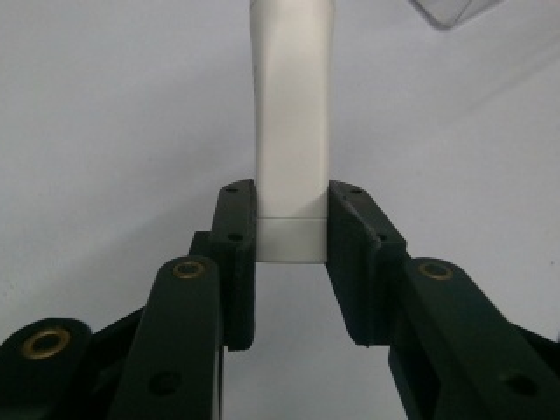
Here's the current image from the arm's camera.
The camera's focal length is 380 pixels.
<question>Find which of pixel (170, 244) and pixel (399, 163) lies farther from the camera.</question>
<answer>pixel (399, 163)</answer>
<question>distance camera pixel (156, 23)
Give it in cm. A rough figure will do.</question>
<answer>19 cm</answer>
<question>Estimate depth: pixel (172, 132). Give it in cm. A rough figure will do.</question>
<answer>17 cm</answer>
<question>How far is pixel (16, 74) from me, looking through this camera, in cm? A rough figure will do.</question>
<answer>17 cm</answer>
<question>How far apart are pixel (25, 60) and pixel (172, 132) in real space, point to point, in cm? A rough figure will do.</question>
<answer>8 cm</answer>
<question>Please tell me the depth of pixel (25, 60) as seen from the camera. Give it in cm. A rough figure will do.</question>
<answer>17 cm</answer>
